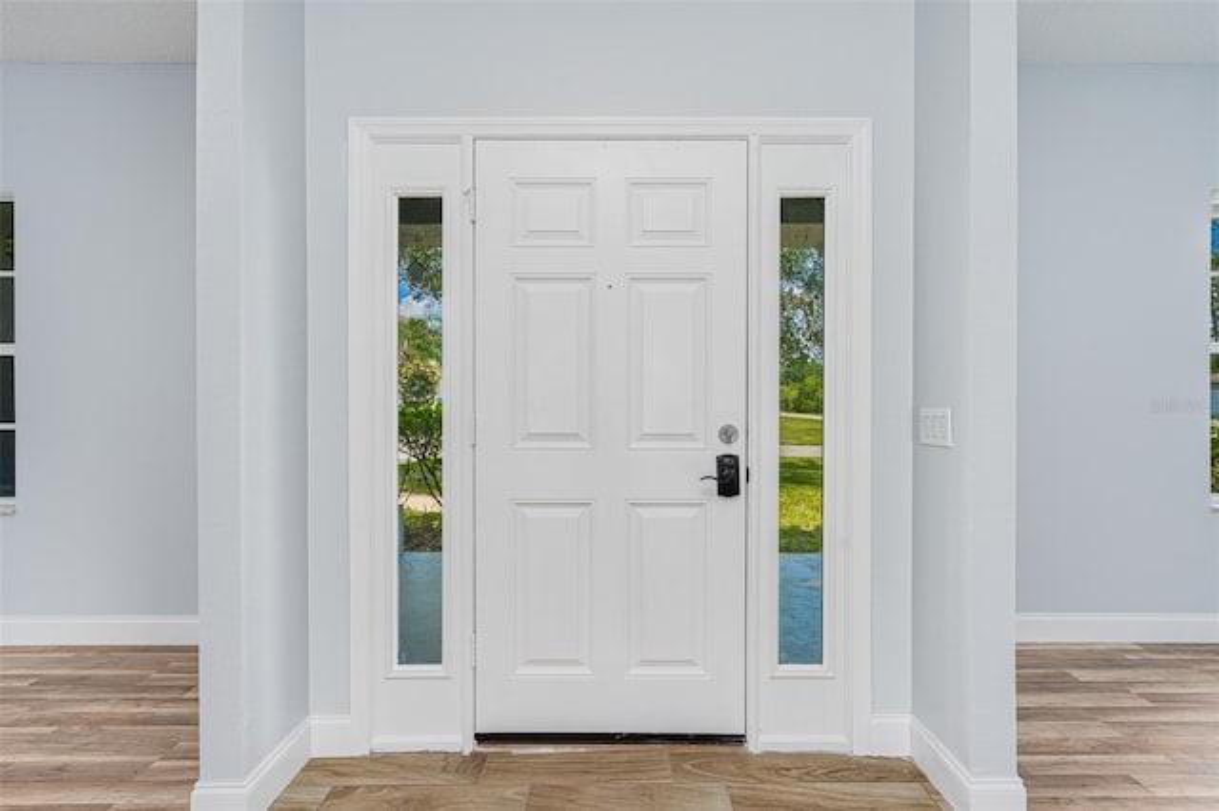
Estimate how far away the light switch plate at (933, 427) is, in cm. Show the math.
Edge pixels: (935, 407), (935, 446)
Physical size ≈ 11.8 cm
Apparent size = 446 - 407 = 39 px
Focal length ≈ 900 px
Distance from the camera = focal length × physical size / apparent size = 900 × 11.8 / 39 = 272.3 cm
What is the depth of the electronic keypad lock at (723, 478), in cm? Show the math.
Edge pixels: (721, 454), (721, 497)
Physical size ≈ 14.2 cm
Apparent size = 497 - 454 = 43 px
Distance from the camera = focal length × physical size / apparent size = 900 × 14.2 / 43 = 297.2 cm
